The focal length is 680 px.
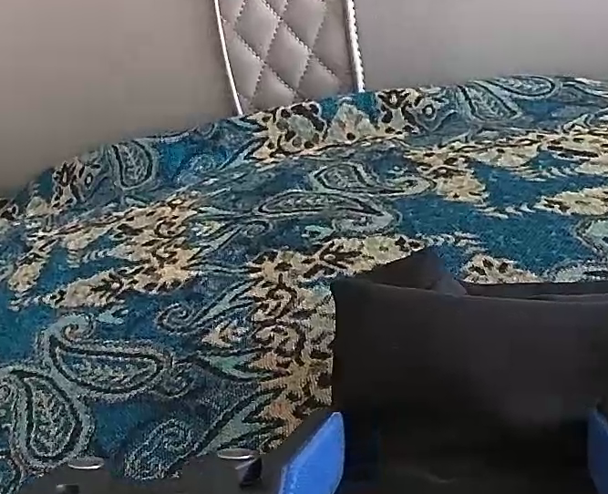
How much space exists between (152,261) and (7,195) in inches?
9.57

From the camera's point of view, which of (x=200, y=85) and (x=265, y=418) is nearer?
(x=265, y=418)

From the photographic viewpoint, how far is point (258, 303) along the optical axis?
26.4 centimetres

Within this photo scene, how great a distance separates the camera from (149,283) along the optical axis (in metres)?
0.298

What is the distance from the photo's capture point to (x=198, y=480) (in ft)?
0.318

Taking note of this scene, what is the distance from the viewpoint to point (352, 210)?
12.08 inches

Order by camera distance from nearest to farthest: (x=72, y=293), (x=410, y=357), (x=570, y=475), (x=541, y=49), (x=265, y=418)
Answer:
(x=570, y=475) < (x=410, y=357) < (x=265, y=418) < (x=72, y=293) < (x=541, y=49)

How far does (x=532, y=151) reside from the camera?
1.038ft

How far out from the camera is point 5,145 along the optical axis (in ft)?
1.558

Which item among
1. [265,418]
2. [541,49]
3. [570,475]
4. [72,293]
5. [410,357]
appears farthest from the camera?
[541,49]

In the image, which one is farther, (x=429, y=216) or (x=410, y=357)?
(x=429, y=216)

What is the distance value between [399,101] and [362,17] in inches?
2.36

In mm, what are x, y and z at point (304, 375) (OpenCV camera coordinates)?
(0, 42, 224)

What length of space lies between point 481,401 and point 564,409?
0.019 metres

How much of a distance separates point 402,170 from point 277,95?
0.138 meters

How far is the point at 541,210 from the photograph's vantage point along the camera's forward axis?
265 mm

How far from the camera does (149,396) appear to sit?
0.233 meters

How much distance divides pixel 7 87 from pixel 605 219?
16.27 inches

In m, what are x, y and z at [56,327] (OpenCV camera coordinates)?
(-0.111, 0.034, 0.286)

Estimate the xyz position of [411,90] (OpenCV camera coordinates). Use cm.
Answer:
(6.5, -9.8, 41.3)

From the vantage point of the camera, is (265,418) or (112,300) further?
(112,300)

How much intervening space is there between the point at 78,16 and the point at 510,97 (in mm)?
296

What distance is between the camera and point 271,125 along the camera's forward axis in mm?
426
